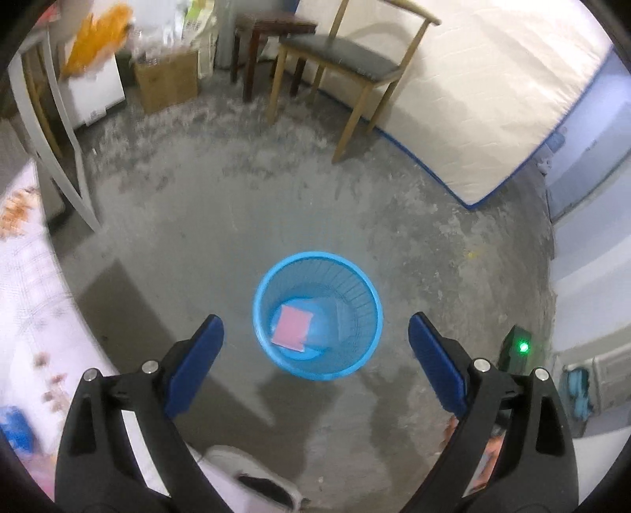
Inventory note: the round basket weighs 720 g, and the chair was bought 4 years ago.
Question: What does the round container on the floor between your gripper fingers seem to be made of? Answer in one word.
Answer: Plastic

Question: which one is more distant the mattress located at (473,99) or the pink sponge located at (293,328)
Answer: the mattress

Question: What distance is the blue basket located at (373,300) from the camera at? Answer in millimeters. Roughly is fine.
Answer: 478 mm

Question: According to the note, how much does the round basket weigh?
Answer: It weighs 720 g.

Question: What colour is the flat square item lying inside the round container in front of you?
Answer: The flat square item is pink.

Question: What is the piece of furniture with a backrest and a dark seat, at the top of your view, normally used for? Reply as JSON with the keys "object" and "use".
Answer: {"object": "chair", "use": "sitting on"}

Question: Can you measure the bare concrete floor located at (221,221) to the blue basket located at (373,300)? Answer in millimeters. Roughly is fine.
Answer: 502 mm

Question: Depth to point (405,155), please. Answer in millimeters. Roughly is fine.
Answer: 1088 mm

